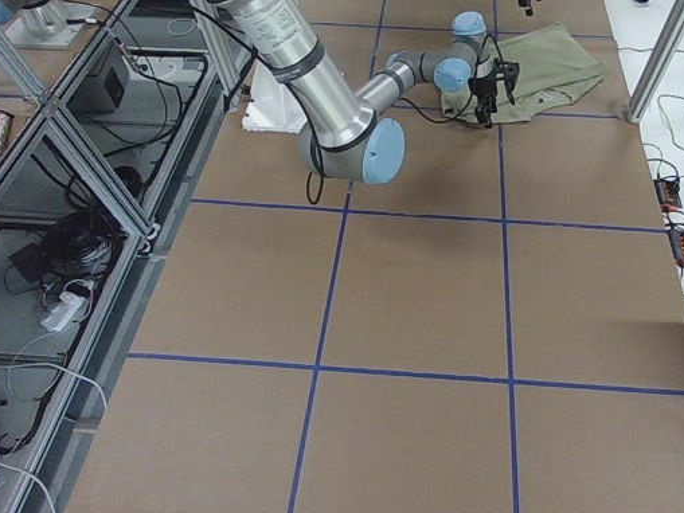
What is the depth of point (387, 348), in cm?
104.9
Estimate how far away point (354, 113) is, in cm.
82.6
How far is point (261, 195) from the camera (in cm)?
128.6
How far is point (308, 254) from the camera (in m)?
1.184
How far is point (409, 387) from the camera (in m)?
1.002
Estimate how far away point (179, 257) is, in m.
1.176
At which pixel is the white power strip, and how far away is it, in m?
(61, 314), 1.855 m
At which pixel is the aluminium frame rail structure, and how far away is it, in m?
(83, 176), 1.759 m
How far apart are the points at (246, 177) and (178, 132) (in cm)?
137.4
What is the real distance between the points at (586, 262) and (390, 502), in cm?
67.7
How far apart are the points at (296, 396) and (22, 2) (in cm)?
155.1
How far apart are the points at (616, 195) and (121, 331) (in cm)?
190.3
